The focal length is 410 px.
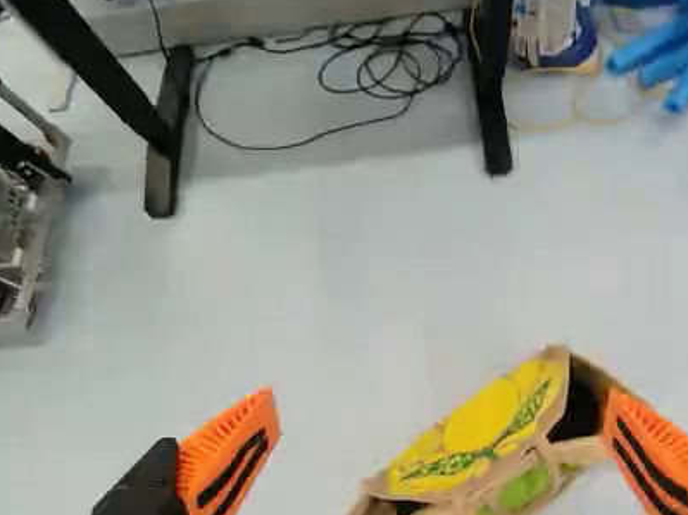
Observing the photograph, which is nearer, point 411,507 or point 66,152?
point 411,507

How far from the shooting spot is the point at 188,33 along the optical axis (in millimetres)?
1478

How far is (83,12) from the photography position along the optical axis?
4.708 ft

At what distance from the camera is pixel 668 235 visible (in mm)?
857

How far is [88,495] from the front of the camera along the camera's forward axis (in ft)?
3.071

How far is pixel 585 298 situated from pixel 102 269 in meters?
1.185

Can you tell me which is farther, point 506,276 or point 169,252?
point 169,252

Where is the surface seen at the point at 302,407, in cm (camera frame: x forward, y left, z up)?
(90.6, 8.9, -32.8)

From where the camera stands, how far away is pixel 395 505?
559 millimetres

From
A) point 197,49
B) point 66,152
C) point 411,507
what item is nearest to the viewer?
point 411,507

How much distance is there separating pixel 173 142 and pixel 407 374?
892mm

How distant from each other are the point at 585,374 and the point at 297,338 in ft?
2.106

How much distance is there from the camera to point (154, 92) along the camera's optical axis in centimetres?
145.3

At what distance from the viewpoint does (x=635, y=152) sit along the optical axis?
97.2 centimetres

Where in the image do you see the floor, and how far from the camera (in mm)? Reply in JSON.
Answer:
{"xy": [268, 298], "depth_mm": 1047}

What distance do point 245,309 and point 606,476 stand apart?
2.883 feet

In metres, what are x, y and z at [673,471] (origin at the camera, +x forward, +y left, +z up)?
(0.081, -0.081, -0.053)

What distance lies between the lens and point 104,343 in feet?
3.597
